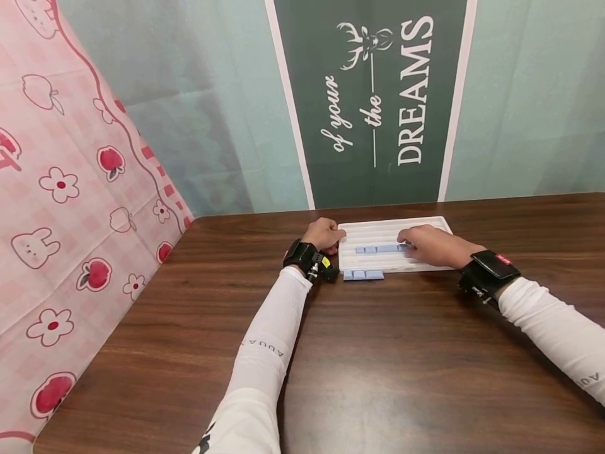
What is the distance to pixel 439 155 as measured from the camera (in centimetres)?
63.3

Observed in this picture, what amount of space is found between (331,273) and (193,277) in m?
0.303

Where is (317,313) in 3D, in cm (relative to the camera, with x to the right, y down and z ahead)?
(2.6, 16.5, 50.1)

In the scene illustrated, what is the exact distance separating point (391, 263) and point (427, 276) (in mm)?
66

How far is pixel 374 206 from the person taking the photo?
0.726 m

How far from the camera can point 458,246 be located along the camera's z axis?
0.450 metres

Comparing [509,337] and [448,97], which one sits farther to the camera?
[448,97]

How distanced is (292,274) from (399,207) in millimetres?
361

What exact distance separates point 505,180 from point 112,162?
0.839m

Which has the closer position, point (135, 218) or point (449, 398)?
point (449, 398)

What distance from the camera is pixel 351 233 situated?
63.8 centimetres

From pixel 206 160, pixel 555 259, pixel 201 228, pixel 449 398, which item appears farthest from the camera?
pixel 201 228

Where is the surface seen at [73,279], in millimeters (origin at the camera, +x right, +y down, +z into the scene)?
(-383, 98, 476)

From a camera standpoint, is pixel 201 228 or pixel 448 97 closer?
pixel 448 97

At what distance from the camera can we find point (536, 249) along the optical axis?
543mm

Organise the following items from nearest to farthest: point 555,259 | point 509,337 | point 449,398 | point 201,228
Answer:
point 449,398 → point 509,337 → point 555,259 → point 201,228

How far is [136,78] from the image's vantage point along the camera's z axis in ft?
1.824

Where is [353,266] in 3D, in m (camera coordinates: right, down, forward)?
(0.098, 0.086, 0.566)

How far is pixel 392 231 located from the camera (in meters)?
0.623

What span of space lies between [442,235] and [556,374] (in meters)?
0.237

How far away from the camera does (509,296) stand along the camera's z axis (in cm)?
38.9

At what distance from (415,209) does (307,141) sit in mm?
307

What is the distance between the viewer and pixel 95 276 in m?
0.521
